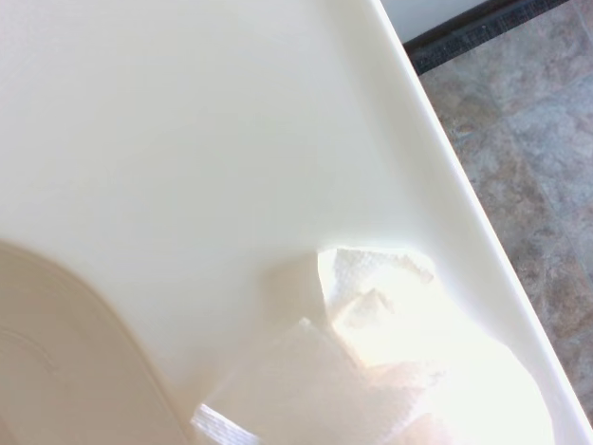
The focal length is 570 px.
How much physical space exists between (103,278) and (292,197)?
77 millimetres

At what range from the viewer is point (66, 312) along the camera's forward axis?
0.723 feet

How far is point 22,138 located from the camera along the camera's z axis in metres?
0.213

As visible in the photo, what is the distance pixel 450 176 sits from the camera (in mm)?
216

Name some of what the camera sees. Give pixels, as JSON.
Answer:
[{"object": "tissue", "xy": [394, 375]}]

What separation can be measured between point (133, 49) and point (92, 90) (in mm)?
21

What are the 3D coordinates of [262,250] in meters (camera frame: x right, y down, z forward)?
(-0.013, 0.011, 0.216)

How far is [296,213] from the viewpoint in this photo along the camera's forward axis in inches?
8.50

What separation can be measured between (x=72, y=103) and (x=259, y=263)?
0.297ft

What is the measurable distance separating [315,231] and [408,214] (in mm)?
36

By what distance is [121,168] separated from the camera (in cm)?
21.4

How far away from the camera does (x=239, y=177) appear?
0.215 metres

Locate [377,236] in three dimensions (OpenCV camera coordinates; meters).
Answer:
(0.031, 0.005, 0.217)

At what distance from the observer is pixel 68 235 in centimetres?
21.4

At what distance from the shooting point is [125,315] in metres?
0.216
